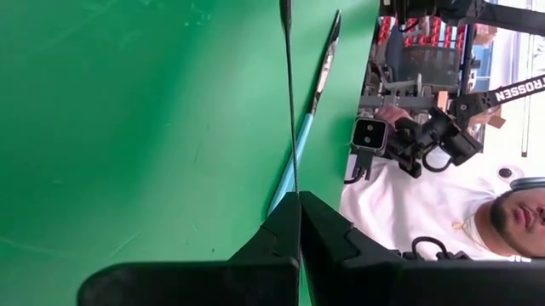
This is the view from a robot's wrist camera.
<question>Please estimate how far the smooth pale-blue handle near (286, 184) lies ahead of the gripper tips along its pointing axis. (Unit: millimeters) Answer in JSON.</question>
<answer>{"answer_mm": 105}</answer>
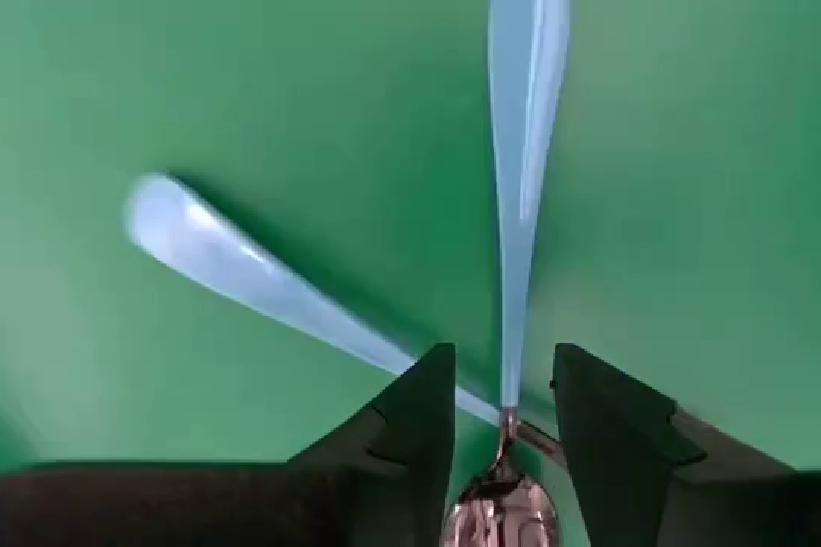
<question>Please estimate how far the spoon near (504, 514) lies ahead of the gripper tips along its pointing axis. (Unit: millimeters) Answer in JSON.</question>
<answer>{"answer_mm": 7}</answer>
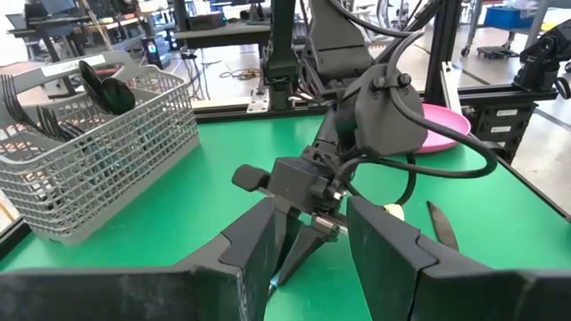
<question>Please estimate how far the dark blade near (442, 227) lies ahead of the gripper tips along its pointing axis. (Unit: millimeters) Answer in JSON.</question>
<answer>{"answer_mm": 204}</answer>
